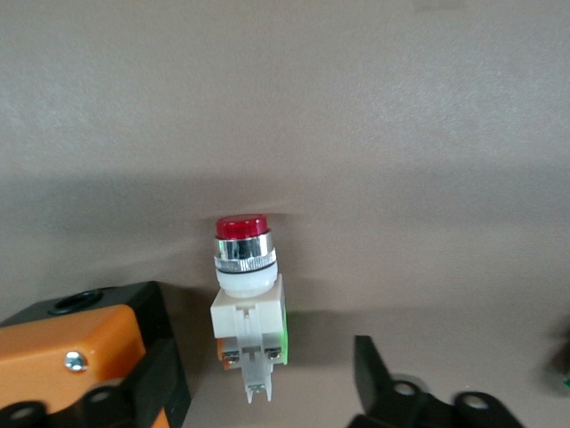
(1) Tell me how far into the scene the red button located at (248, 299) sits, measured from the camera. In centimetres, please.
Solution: The depth is 15.3 centimetres.
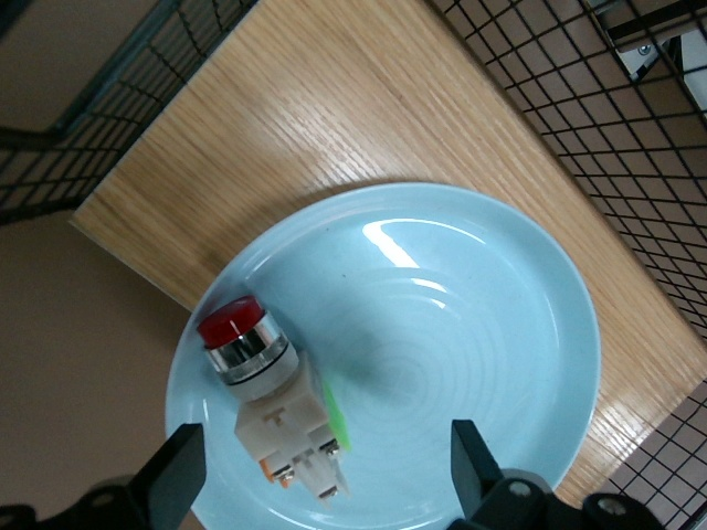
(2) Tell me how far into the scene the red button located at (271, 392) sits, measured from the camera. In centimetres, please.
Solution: The depth is 15.2 centimetres.
